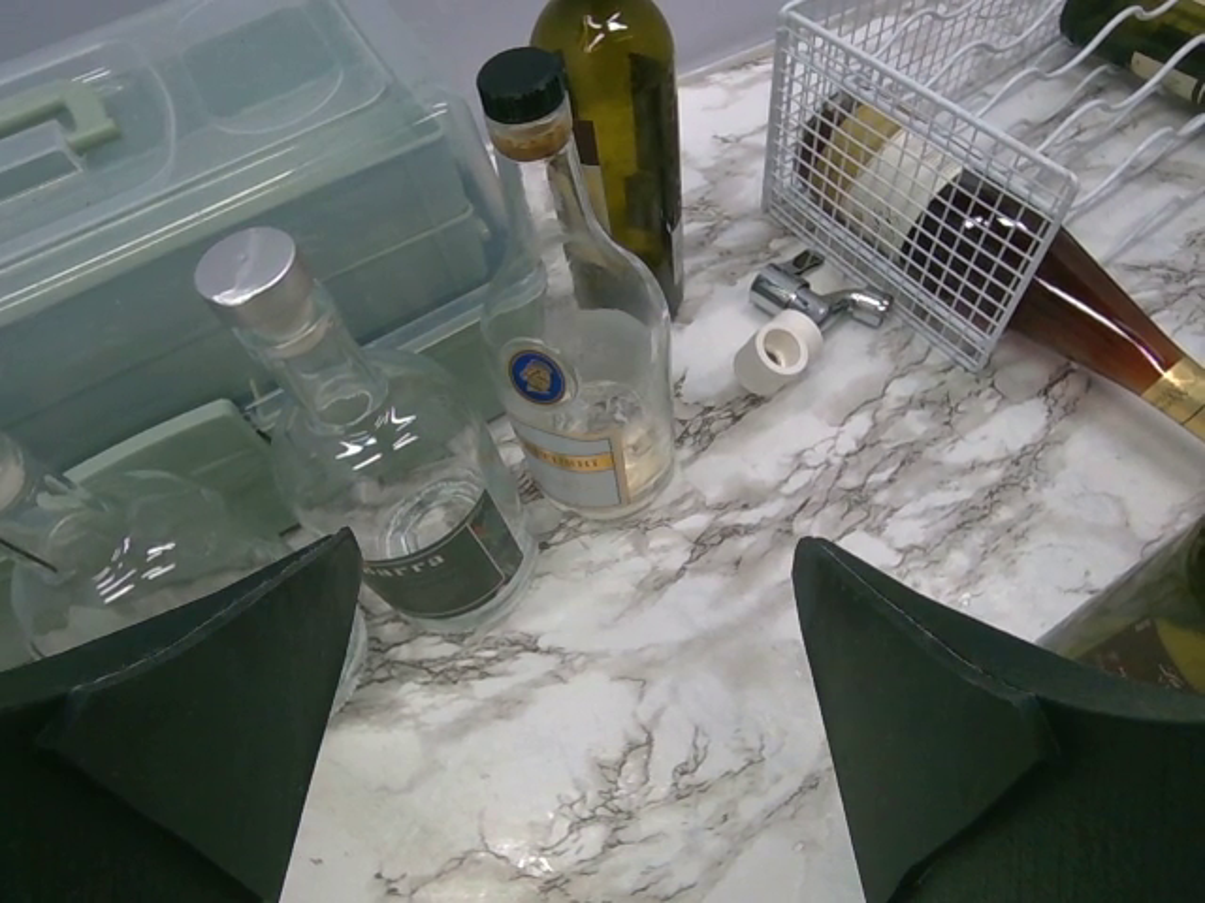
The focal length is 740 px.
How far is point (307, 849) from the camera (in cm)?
36.3
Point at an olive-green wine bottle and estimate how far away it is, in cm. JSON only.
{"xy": [612, 46], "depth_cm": 34.3}
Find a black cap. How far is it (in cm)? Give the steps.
Pixel: (520, 83)
Endpoints: (477, 85), (563, 85)
Apparent size = 563 − 477 = 86 px
Real size ≈ 2.8 cm
Distance = focal length × real size / apparent size = 740 × 2.8 / 86 = 24.1 cm
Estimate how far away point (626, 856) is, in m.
0.35
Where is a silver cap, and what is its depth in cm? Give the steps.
Pixel: (253, 277)
Endpoints: (230, 236), (282, 340)
Apparent size = √((282 − 230)² + (340 − 236)²) = 116 px
Real size ≈ 3.7 cm
Distance = focal length × real size / apparent size = 740 × 3.7 / 116 = 23.6 cm
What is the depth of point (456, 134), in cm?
33.1
